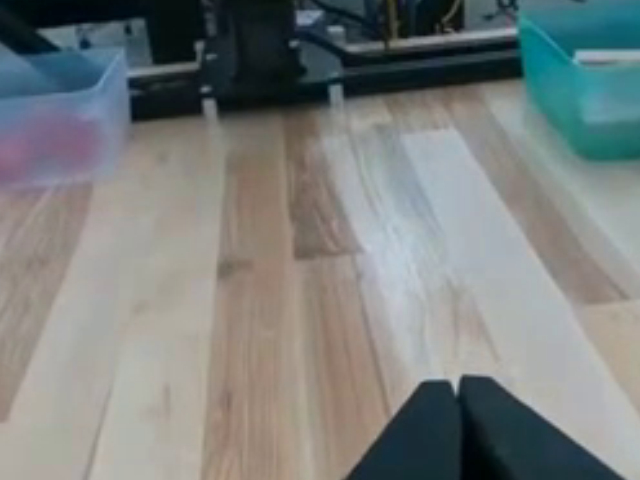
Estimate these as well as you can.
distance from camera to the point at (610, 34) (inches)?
27.2
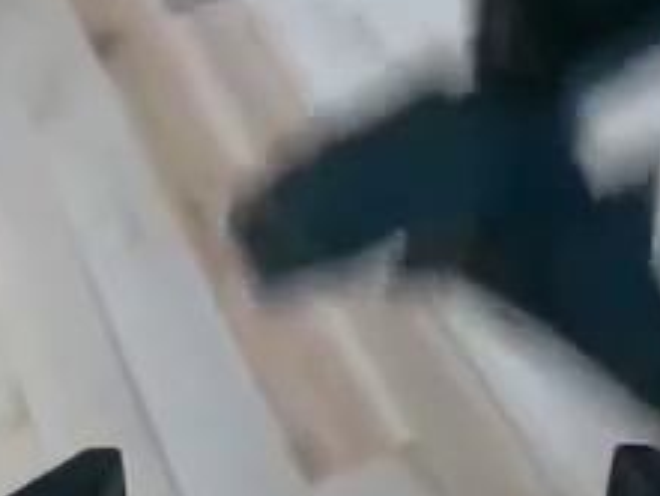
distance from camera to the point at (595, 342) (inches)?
6.9
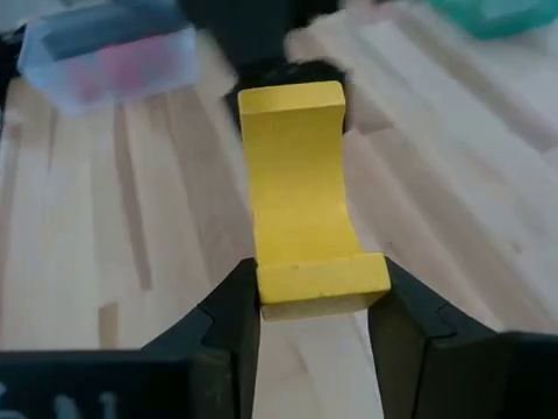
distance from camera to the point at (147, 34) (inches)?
19.4
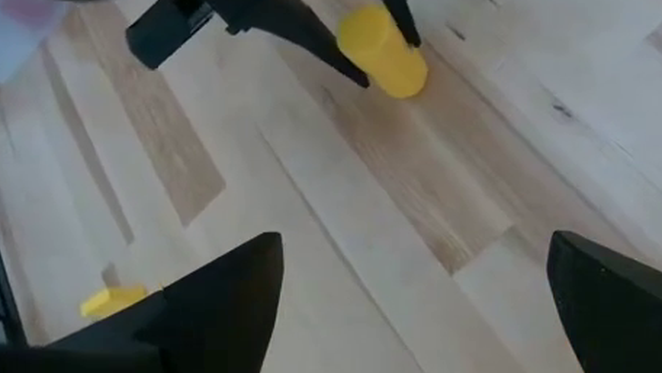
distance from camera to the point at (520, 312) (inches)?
9.1
